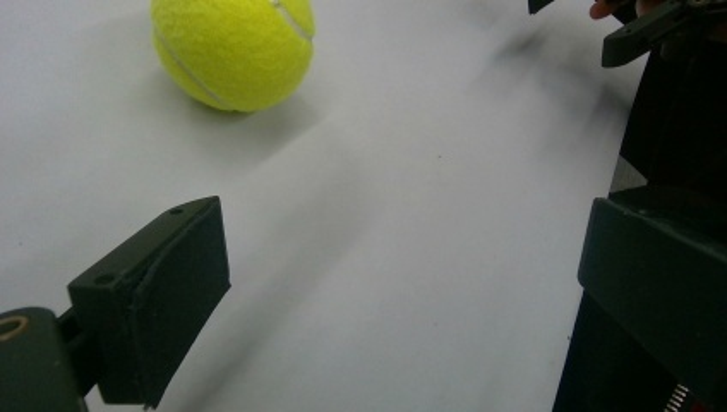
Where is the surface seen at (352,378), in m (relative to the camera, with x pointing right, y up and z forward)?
(-0.005, -0.069, 0.148)

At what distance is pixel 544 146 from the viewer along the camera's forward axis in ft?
0.868

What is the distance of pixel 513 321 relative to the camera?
0.618 ft

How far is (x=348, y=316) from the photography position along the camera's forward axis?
0.159 meters

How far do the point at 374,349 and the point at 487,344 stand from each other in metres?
0.059

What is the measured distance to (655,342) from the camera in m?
0.073

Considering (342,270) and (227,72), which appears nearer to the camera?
(227,72)

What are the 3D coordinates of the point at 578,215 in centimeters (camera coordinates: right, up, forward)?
(14.1, -0.6, 24.3)

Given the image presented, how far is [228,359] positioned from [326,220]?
0.233 ft

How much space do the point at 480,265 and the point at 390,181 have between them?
2.58 inches

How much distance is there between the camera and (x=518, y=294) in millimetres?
197

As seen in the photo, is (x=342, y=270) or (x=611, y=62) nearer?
(x=342, y=270)

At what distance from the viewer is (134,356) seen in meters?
0.061

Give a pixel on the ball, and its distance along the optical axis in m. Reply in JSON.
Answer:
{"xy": [234, 52], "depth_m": 0.136}

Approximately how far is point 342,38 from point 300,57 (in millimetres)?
97

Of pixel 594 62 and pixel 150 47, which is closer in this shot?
pixel 150 47

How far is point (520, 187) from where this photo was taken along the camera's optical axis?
0.773 feet

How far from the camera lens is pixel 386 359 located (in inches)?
6.17
